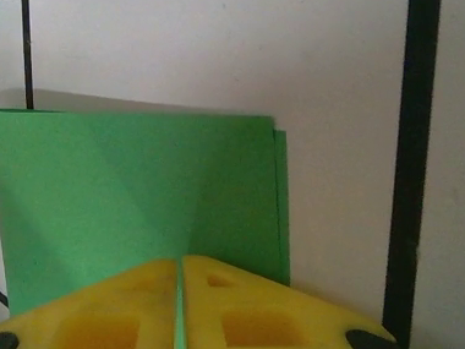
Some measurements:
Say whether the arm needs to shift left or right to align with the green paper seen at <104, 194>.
left
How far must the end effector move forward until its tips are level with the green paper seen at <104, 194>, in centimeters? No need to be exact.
2 cm
